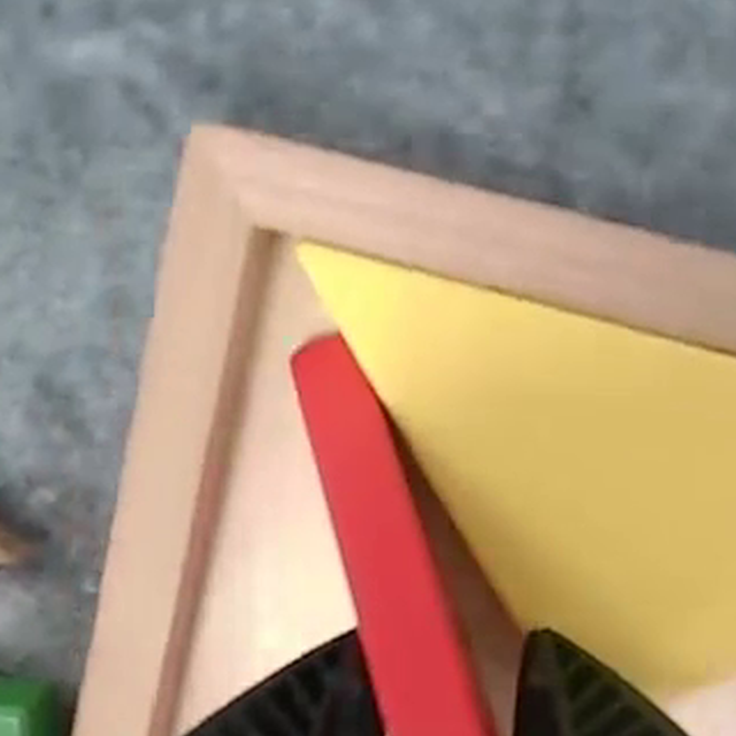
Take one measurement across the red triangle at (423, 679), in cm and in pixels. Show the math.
Actual size ~ 1.1 cm
Edges: (375, 693), (473, 665)
Size in pixels = sqrt((473 - 375)**2 + (693 - 665)**2) = 102 px
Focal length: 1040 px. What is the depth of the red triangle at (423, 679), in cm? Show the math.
Distance = focal length * actual size / size in pixels = 1040 * 1.1 / 102 = 11.2 cm
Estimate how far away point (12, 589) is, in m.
0.147
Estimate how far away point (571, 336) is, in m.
0.121
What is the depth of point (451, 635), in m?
0.112
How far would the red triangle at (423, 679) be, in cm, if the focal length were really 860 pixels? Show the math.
Distance = focal length * actual size / size in pixels = 860 * 1.1 / 102 = 9.3 cm
